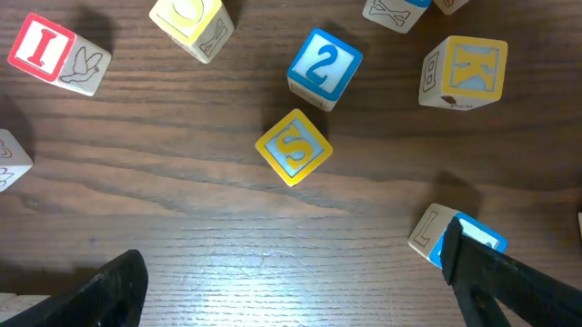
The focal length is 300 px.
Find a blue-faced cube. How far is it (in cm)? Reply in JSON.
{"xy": [326, 63], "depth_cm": 15.1}
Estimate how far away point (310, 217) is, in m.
0.182
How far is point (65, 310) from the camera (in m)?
0.062
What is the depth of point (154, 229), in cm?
18.6
